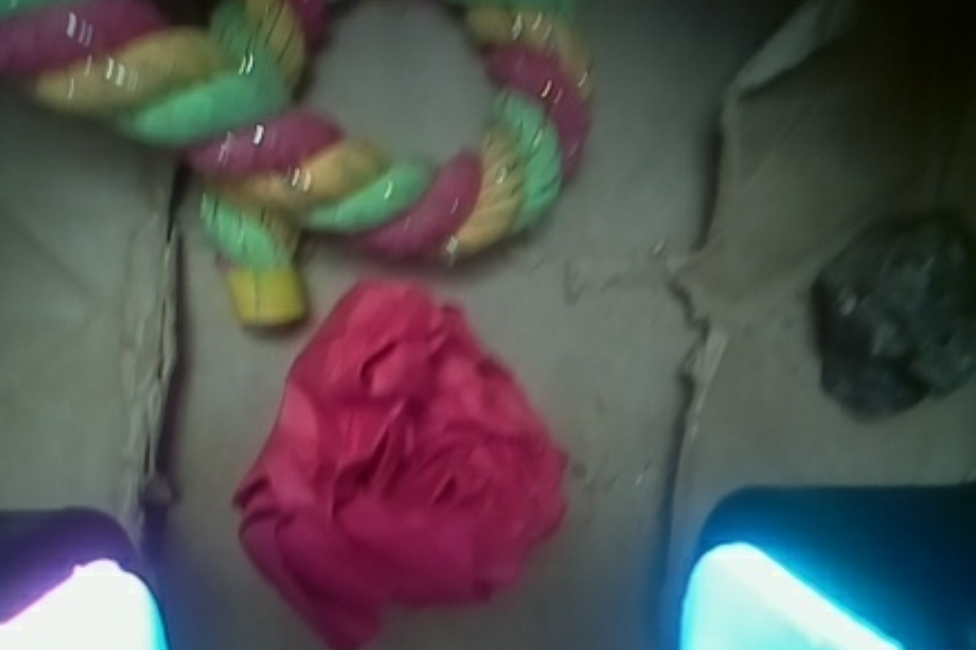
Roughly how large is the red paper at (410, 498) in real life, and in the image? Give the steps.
True span ≈ 4.6 cm
Edges: (293, 366), (495, 593)
Span in the image = √((495 − 293)² + (593 − 366)²) = 304 px
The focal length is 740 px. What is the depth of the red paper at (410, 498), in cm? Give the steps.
Distance from the camera = focal length × true span ÷ span in the image = 740 × 4.6 ÷ 304 = 11.2 cm
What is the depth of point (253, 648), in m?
0.14
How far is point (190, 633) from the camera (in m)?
0.14
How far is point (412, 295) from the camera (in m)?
0.11
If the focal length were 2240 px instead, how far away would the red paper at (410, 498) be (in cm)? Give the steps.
Distance from the camera = focal length × true span ÷ span in the image = 2240 × 4.6 ÷ 304 = 33.9 cm
